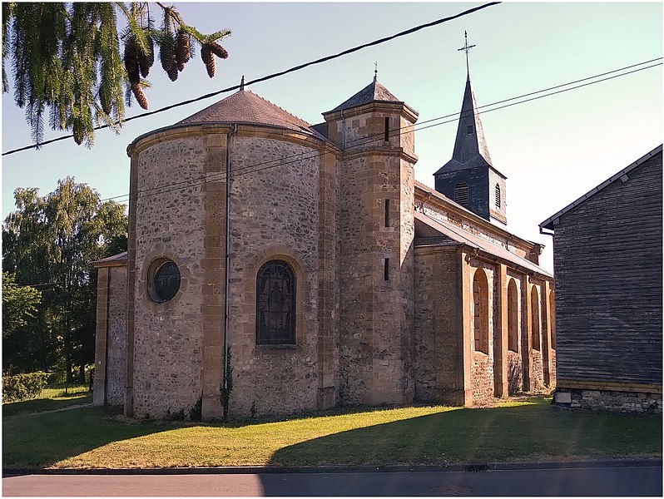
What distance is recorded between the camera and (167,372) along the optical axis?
17.3 m

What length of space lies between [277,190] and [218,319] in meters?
4.45

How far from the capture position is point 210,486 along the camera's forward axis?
10219mm

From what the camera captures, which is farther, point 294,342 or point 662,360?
point 294,342

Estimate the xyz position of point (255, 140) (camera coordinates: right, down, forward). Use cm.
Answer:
(-242, -344, 1830)

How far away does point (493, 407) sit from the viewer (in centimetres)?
1953

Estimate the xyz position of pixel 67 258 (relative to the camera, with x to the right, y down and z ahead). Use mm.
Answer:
(-16650, 551, 36688)

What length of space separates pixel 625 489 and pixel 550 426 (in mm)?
5690

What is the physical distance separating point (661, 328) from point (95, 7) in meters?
16.4

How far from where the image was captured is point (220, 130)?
18000 mm

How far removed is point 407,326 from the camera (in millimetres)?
20156

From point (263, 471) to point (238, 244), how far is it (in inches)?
310

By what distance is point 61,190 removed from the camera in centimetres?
3728

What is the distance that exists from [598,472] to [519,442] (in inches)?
91.8

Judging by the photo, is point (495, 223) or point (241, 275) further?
point (495, 223)

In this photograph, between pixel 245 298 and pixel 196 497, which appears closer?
pixel 196 497

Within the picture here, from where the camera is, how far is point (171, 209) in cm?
1812

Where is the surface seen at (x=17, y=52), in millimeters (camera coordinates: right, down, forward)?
(-2797, -1752, 5184)

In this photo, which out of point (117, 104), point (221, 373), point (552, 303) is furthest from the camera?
point (552, 303)

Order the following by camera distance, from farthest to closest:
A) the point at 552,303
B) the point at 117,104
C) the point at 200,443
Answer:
the point at 552,303, the point at 200,443, the point at 117,104

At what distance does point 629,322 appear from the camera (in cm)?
1662

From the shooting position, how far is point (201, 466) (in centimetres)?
1152

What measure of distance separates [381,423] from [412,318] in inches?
221
